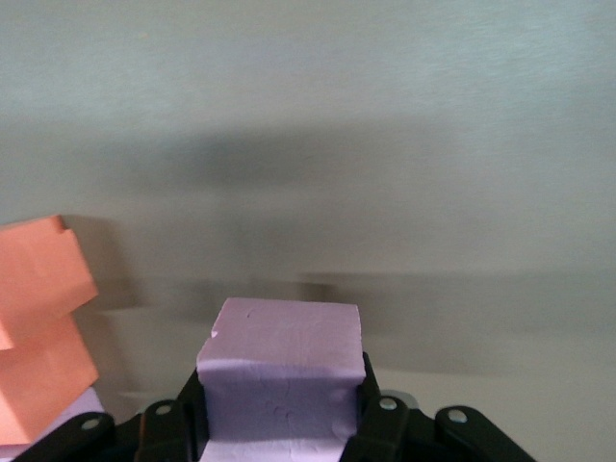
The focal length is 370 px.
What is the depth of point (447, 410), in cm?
11.0
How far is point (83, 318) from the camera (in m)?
0.258
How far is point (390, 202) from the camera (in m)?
0.195
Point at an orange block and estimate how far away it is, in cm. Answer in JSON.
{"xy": [45, 278], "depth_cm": 22.5}
